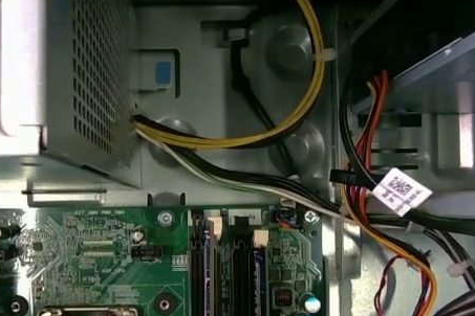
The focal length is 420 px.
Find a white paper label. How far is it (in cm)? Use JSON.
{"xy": [397, 190], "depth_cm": 13.0}
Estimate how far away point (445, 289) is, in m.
0.229
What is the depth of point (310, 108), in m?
0.179
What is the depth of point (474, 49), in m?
0.127
